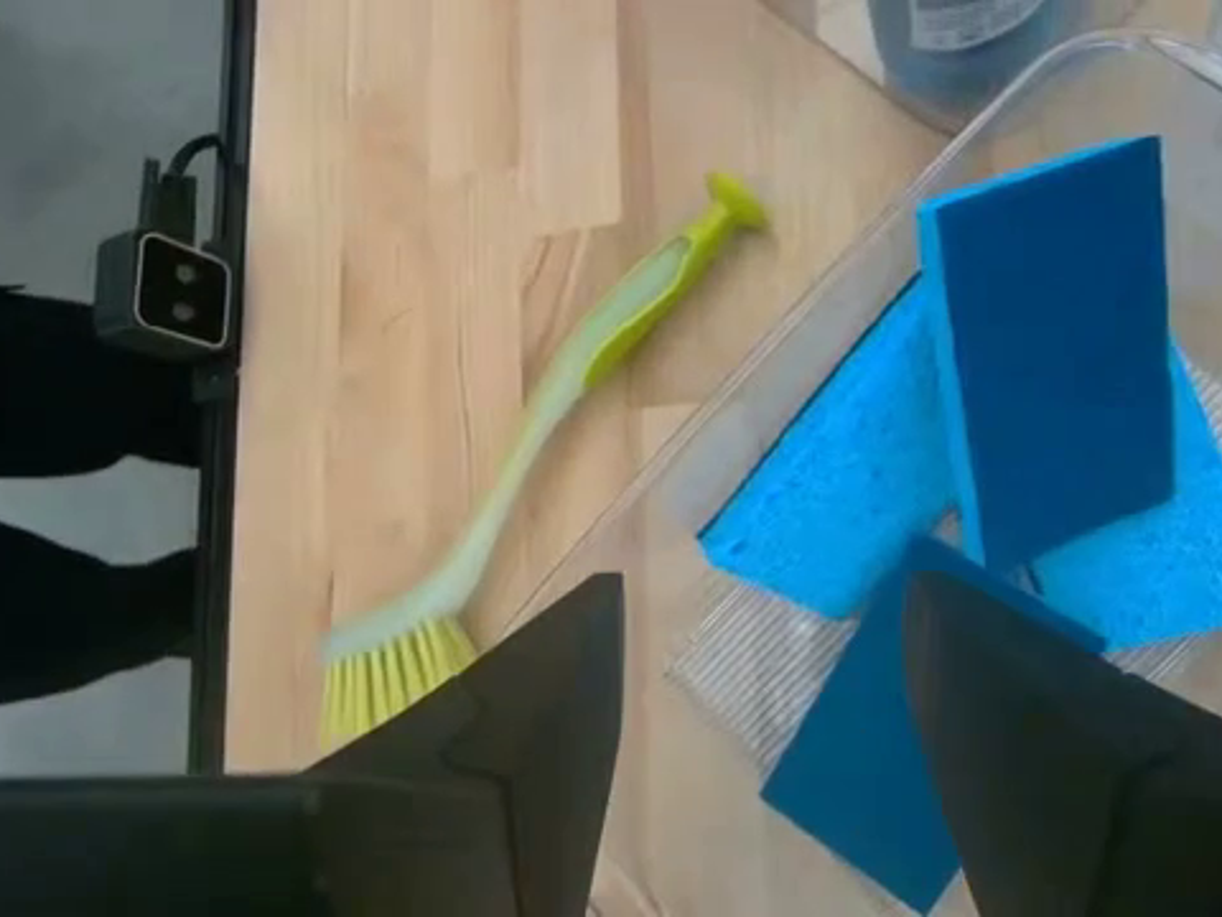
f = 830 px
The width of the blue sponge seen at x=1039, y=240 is 6 centimetres.
